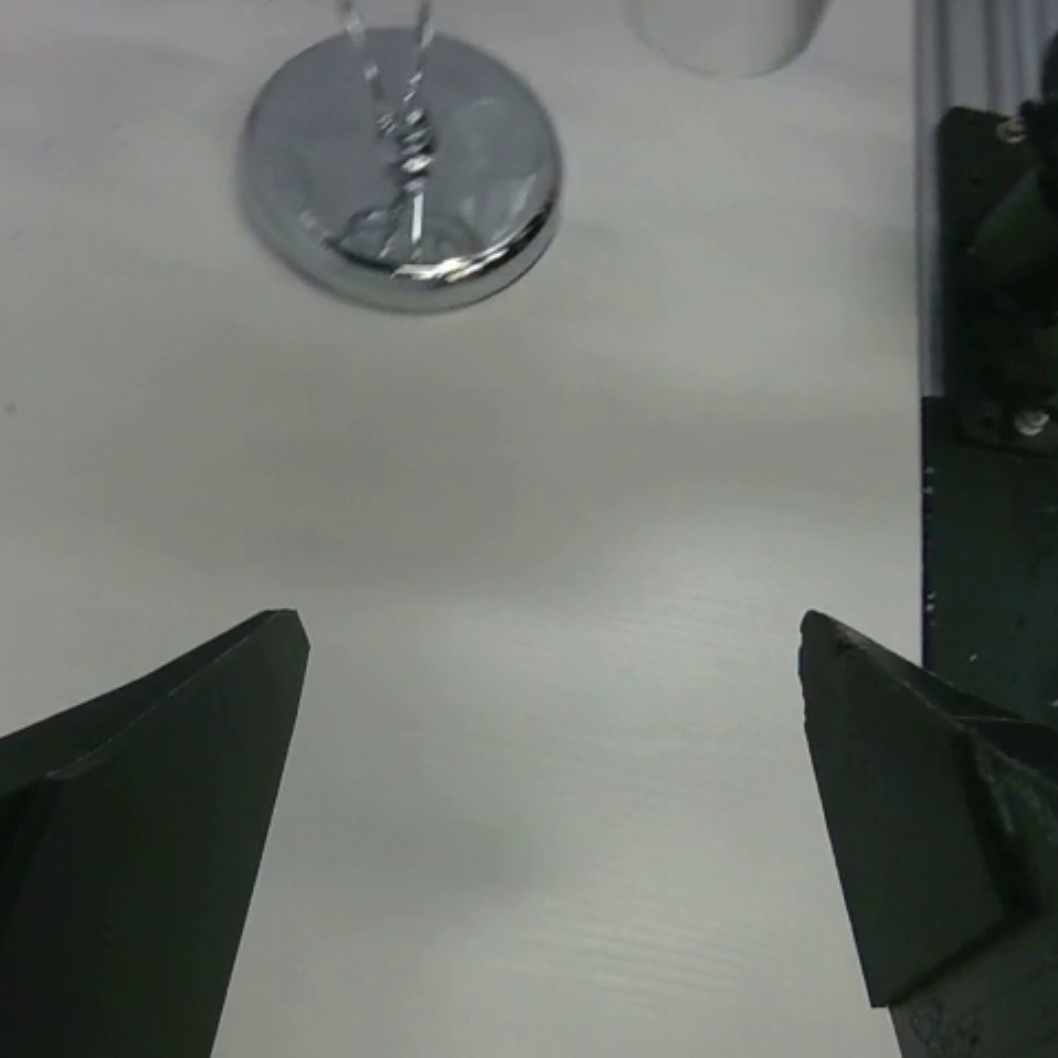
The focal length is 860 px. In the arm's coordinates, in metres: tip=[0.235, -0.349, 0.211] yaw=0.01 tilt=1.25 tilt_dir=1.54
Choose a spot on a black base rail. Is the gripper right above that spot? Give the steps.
Black base rail: at (1021, 552)
Where the gripper would land: (488, 763)
Error right in the image: about 0.239 m
Error up in the image: about 0.097 m
Image right, in the arm's axes = (cos(yaw), sin(yaw)) = (cos(0.01), sin(0.01)) = (1.000, 0.010)
Image up, in the arm's axes = (-sin(yaw), cos(yaw)) = (-0.010, 1.000)
Move = error right * image right + error up * image up = 0.239 * (1.000, 0.010) + 0.097 * (-0.010, 1.000) = (0.238, 0.099) m
Goal = tip + move = (0.235, -0.349) + (0.238, 0.099) = (0.473, -0.250) m
Distance to move = sqrt(0.238^2 + 0.099^2) = 0.258 m
Lined up (within 0.02 m)? 0.258 >= 0.02, so no
